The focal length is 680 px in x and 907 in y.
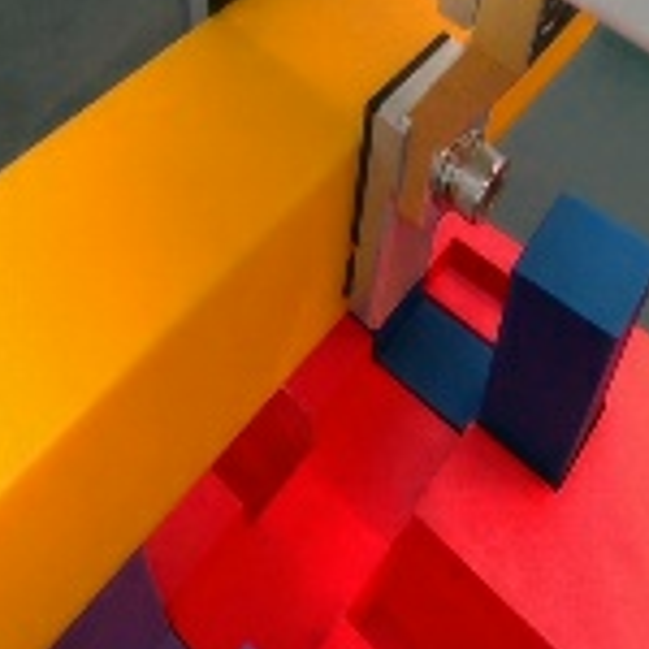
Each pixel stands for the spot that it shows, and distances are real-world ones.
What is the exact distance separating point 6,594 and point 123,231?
42 millimetres

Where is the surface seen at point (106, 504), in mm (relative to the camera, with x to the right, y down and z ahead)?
(-33, 20, 99)

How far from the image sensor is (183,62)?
4.71 inches

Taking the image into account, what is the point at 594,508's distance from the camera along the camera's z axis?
0.22 meters

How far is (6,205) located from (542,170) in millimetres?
322

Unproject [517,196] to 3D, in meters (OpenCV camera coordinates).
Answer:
(0.099, -0.050, 0.363)

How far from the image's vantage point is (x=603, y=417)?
0.23 m

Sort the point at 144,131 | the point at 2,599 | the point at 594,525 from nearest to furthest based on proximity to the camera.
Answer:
the point at 2,599, the point at 144,131, the point at 594,525

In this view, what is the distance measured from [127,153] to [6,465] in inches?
1.76

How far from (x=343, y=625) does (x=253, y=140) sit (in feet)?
0.41

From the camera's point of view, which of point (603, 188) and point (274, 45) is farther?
point (603, 188)

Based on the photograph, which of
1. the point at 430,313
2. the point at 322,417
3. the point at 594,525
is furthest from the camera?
the point at 430,313

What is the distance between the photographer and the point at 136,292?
95 millimetres

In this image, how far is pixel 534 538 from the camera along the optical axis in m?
0.21

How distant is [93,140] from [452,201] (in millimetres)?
58

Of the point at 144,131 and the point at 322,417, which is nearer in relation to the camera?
the point at 144,131

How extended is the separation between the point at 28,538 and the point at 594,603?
0.554 feet

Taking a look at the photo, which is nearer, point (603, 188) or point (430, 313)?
point (430, 313)

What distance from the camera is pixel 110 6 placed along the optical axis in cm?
36.6

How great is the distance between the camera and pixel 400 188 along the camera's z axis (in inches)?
4.39

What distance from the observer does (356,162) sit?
0.377 feet

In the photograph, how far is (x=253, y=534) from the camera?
0.724 ft

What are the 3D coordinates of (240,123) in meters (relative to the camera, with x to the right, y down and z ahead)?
(-0.014, -0.025, 0.113)
